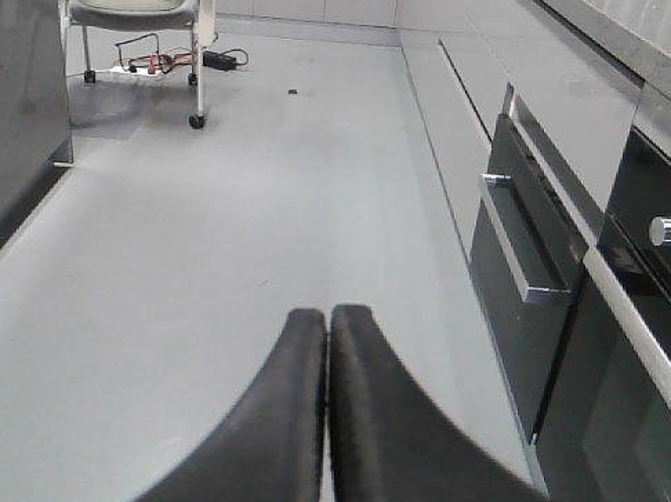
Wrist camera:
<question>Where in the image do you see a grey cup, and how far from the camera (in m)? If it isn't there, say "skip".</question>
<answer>skip</answer>
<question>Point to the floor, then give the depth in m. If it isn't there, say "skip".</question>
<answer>x=247, y=207, 2.08 m</answer>
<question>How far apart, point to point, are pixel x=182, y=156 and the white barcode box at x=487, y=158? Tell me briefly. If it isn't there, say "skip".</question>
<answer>skip</answer>
